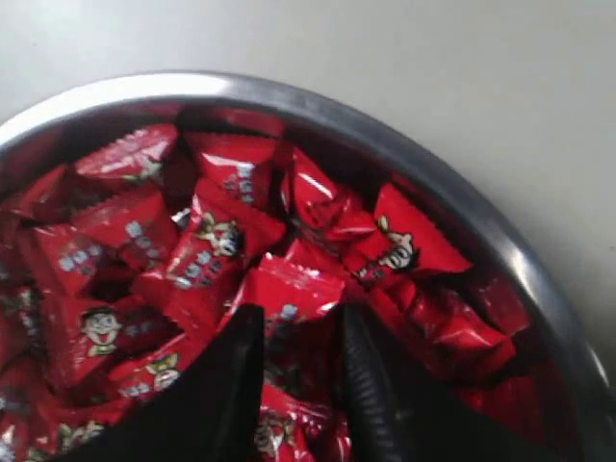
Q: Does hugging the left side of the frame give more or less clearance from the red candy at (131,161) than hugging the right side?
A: less
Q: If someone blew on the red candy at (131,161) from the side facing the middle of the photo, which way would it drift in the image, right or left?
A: left
